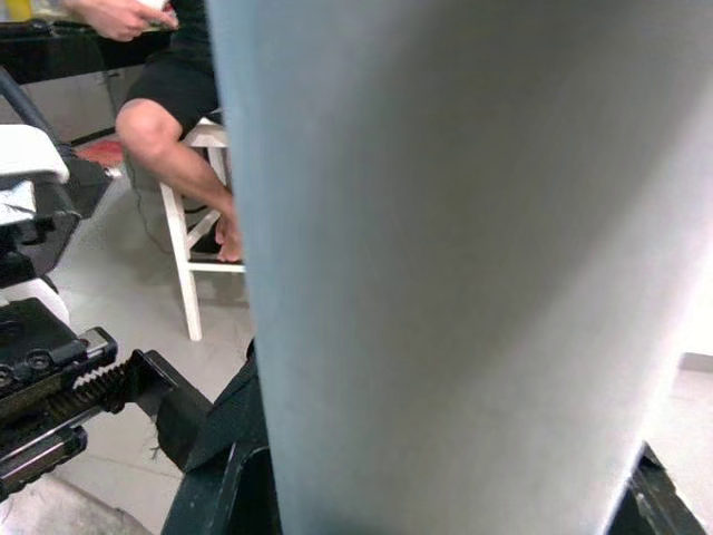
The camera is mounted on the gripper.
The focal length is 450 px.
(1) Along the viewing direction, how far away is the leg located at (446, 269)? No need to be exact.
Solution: 4 cm
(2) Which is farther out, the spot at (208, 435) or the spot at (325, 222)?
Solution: the spot at (208, 435)
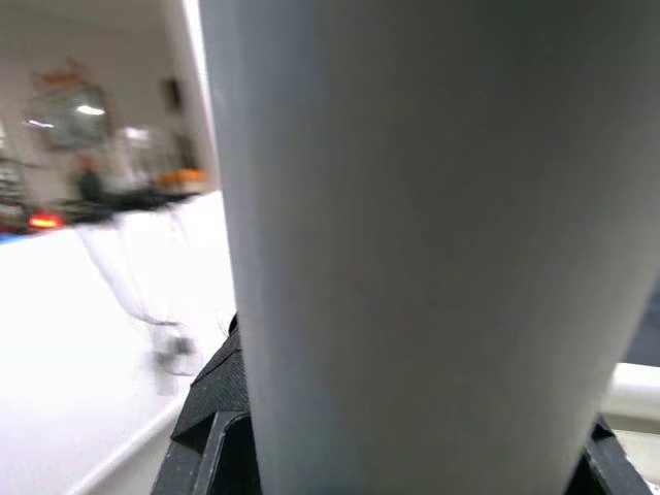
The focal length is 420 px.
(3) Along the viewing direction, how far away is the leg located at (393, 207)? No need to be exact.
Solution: 4 cm
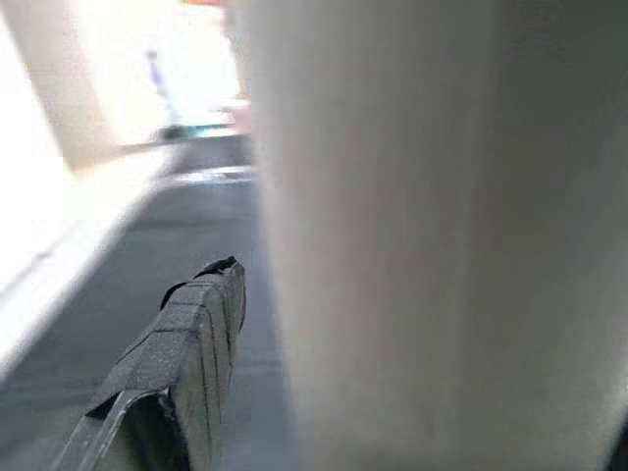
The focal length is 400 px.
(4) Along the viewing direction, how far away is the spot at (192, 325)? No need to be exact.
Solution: 7 cm
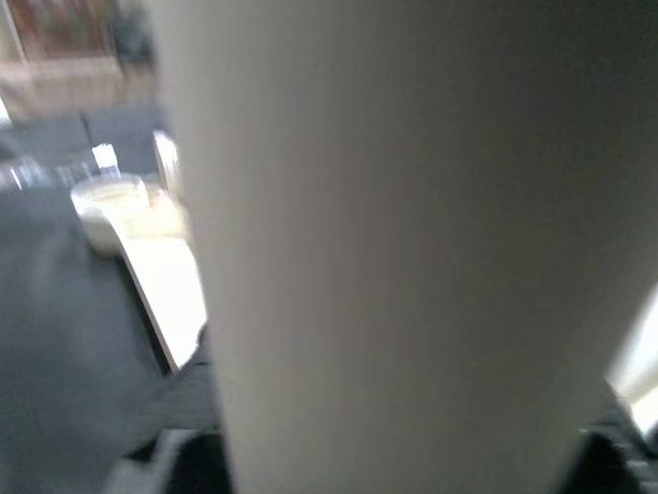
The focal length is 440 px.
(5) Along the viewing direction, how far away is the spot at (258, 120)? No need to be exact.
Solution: 4 cm
